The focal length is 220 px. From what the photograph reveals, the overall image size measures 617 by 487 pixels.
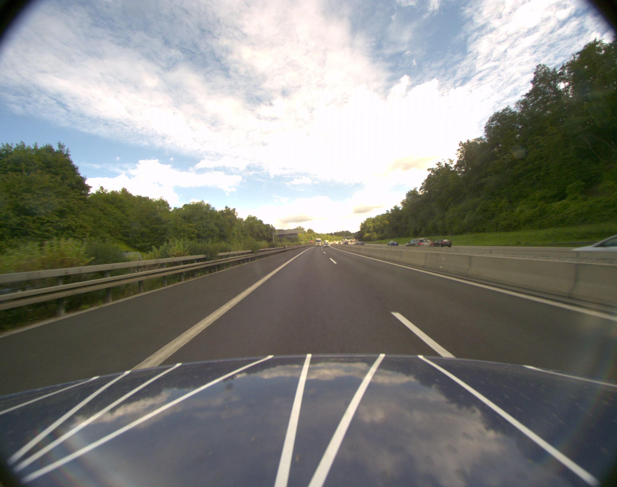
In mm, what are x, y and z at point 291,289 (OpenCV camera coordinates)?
(-686, 1611, 8012)

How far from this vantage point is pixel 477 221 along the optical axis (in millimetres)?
58022

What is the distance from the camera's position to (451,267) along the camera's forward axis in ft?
32.7

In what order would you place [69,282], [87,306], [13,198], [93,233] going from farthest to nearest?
1. [93,233]
2. [13,198]
3. [87,306]
4. [69,282]

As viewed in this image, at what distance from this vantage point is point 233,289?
8.34 meters

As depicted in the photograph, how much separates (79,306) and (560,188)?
228ft

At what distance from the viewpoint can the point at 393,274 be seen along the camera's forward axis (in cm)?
1058

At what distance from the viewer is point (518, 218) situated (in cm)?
4589

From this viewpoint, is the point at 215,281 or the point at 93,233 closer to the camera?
the point at 215,281

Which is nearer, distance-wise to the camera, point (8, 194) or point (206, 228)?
point (8, 194)

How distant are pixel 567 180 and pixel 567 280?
59.3m

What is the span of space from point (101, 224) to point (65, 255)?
116 ft

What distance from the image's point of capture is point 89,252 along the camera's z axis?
25.6 ft

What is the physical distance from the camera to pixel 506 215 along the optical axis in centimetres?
4878

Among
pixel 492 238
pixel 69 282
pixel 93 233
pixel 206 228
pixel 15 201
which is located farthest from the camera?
pixel 206 228

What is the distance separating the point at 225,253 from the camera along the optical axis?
1886 centimetres

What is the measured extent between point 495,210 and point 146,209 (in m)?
74.9

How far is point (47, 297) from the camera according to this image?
17.0ft

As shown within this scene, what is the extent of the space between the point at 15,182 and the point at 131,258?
26.0 m

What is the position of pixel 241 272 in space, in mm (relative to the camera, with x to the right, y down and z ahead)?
(-4304, 1662, 13696)

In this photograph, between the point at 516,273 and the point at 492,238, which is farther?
the point at 492,238

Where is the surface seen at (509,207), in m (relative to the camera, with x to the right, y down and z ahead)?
(47.72, -9.14, 51.76)

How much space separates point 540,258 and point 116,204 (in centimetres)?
5212
